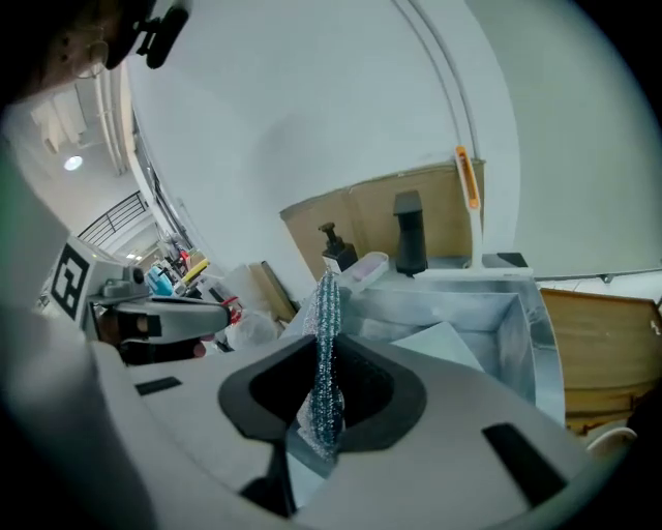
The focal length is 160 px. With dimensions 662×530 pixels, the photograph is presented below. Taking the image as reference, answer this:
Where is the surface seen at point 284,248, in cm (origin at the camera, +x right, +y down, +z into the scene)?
(-20.8, -5.5, 69.9)

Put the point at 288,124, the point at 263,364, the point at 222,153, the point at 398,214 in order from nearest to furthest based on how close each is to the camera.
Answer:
the point at 263,364 < the point at 398,214 < the point at 288,124 < the point at 222,153

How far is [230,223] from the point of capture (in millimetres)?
827

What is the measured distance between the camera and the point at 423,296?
0.29m

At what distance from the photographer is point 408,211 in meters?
0.20

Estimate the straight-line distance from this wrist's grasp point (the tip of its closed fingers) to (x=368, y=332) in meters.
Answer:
0.34

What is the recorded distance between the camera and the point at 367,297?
0.37 meters

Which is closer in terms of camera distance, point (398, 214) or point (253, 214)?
point (398, 214)

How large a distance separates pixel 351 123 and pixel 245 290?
1063mm

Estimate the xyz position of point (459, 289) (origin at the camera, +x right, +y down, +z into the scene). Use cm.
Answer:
(24.6, 5.4, 24.5)

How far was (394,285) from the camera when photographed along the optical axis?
32.7cm

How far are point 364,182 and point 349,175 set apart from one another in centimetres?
4.9

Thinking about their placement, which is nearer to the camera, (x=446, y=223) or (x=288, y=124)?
(x=446, y=223)

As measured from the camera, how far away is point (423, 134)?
24.0cm

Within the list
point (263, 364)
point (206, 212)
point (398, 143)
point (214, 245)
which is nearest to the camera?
point (263, 364)

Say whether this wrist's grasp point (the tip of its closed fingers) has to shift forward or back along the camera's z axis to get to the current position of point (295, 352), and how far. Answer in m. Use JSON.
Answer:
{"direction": "back", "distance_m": 0.026}

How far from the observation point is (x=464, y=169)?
0.21 meters

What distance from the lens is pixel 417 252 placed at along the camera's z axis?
0.28 metres

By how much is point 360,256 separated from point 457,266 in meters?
0.27

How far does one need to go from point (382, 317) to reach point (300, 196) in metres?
0.44

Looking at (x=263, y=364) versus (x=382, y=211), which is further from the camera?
(x=382, y=211)

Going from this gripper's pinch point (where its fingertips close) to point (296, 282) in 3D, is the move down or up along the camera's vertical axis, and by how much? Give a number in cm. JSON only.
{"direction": "down", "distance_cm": 6.3}

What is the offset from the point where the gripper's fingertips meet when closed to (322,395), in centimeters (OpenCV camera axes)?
(0.1, 4.2, -1.6)

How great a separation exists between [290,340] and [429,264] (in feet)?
1.16

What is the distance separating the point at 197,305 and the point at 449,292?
0.38 meters

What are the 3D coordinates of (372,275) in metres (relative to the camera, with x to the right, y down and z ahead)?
(0.099, 0.035, 0.353)

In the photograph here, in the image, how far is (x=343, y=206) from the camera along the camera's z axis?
0.42 metres
